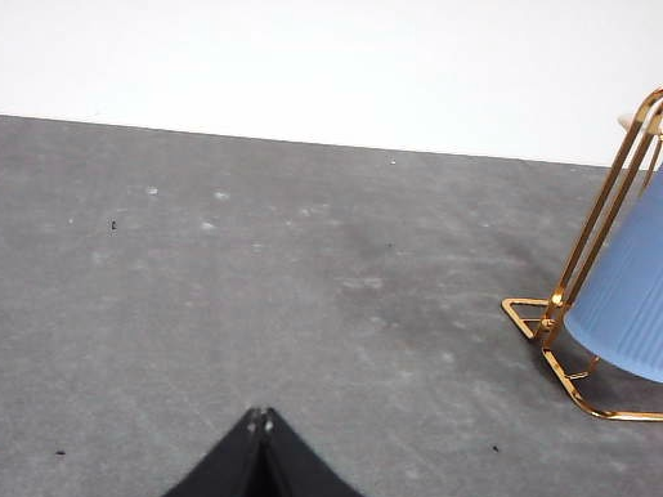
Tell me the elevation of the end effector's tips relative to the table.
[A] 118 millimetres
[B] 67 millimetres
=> [A] 118 millimetres
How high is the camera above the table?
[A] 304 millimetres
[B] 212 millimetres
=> [B] 212 millimetres
